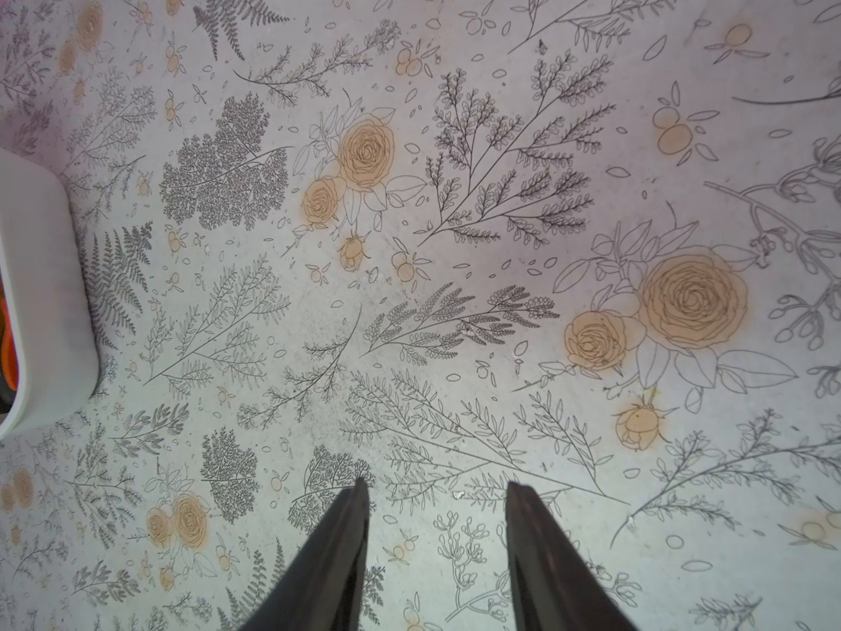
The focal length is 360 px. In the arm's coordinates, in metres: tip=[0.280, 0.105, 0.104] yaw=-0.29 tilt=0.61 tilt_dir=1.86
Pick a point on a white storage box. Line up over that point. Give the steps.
White storage box: at (28, 202)
Going straight down, the gripper lands at: (500, 422)
Gap right in the image ~ -0.396 m
Gap up in the image ~ 0.139 m
Image right, in the arm's axes = (cos(yaw), sin(yaw)) = (cos(-0.29), sin(-0.29)) = (0.958, -0.286)
Image up, in the arm's axes = (-sin(yaw), cos(yaw)) = (0.286, 0.958)
Move = gap right * image right + gap up * image up = -0.396 * (0.958, -0.286) + 0.139 * (0.286, 0.958) = (-0.340, 0.246) m
New position = tip + move = (0.280, 0.105) + (-0.340, 0.246) = (-0.060, 0.351) m
Length of the move = sqrt((-0.340)**2 + 0.246**2) = 0.420 m
Lined up already (within 0.02 m)? 0.420 >= 0.02, so no
